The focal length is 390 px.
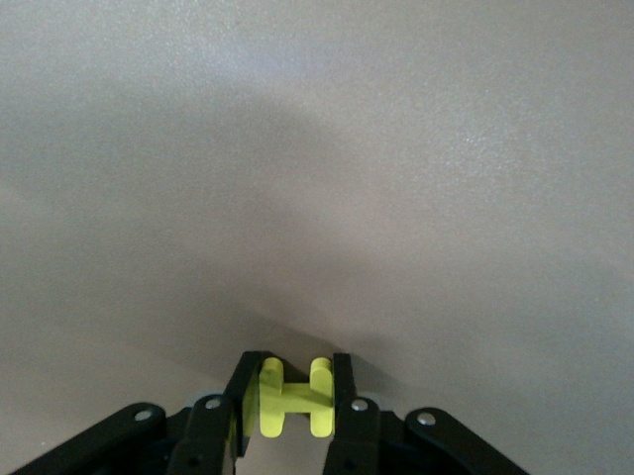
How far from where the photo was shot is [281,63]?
0.433 feet

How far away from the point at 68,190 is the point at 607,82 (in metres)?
0.197

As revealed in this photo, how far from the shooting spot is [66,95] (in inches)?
5.40

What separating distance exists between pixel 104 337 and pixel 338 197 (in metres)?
0.113

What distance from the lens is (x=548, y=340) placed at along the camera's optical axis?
0.493 feet

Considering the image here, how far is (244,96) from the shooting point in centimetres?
13.5

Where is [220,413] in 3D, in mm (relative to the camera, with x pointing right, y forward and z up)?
(-29, 112, -50)

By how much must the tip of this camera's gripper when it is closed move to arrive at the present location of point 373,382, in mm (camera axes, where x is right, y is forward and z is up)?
(33, -7, 4)

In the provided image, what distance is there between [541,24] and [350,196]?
3.34 inches

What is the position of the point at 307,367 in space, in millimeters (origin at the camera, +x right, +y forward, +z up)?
(-5, 157, -52)

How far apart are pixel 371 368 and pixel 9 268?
15.2 cm

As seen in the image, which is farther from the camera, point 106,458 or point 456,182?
point 456,182

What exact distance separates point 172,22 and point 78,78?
0.040m

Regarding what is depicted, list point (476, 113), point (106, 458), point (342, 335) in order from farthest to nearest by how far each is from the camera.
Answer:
point (342, 335), point (476, 113), point (106, 458)

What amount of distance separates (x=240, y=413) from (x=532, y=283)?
4.57 inches

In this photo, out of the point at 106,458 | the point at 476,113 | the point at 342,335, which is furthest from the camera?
the point at 342,335

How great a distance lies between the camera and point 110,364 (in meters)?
0.161

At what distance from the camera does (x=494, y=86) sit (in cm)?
13.1

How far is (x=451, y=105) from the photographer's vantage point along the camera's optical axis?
0.133 m

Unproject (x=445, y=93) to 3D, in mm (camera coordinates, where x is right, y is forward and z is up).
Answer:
(43, 132, 51)

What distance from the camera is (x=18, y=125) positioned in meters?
0.140

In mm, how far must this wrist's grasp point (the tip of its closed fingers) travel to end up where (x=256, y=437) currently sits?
29

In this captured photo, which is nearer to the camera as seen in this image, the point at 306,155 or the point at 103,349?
the point at 306,155

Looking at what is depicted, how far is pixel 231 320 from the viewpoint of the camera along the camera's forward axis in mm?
154

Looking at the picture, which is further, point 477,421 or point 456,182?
point 477,421

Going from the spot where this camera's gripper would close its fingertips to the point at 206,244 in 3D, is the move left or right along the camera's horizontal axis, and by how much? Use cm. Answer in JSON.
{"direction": "left", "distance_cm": 3.3}

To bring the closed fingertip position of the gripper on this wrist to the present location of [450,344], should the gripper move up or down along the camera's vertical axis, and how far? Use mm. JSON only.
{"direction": "up", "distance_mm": 21}
